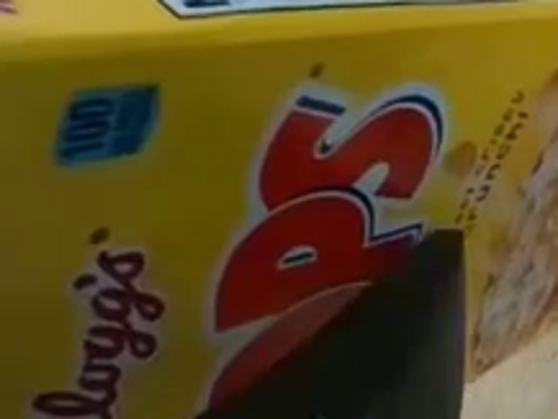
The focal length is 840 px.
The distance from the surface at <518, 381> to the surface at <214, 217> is 11.3 centimetres.
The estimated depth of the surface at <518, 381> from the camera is 17.2 centimetres.
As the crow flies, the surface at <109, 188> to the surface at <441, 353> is 3.4 centimetres.
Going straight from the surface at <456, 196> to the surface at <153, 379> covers 4.2 centimetres.
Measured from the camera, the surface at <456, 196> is 10.5 centimetres away.
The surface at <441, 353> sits 8.1 centimetres from the camera.
